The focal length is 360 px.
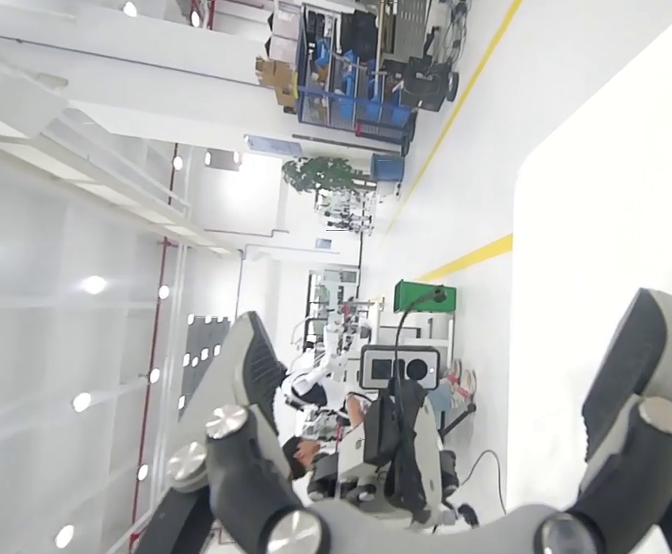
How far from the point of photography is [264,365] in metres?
0.117

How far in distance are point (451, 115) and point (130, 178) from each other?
5.076 metres

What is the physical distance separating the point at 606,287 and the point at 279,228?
7.406 meters

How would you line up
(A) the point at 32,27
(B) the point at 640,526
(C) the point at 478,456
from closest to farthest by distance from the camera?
(B) the point at 640,526 → (C) the point at 478,456 → (A) the point at 32,27

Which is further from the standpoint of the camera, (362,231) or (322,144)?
(362,231)

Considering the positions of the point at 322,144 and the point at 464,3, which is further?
the point at 322,144

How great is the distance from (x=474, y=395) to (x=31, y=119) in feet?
16.923

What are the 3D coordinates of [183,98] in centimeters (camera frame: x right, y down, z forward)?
(-164.7, -207.5, 494.4)

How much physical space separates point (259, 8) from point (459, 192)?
5.520m

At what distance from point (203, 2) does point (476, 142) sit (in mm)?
5776

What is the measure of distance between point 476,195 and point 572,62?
3.509ft

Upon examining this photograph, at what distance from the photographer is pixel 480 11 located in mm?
2666

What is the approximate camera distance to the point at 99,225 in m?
6.300

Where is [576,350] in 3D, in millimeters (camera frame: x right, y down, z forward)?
(251, 77, 323)

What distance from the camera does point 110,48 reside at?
486.3cm

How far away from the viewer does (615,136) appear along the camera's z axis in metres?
0.297

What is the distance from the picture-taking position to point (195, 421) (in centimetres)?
9.7

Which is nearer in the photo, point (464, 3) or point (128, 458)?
point (464, 3)

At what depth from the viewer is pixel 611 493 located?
5.2cm

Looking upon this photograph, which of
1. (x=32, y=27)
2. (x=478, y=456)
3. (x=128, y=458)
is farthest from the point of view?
(x=128, y=458)

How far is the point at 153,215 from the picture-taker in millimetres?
6557

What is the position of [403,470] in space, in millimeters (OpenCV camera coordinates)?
(31, 86, 155)

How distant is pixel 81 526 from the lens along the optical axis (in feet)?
19.514
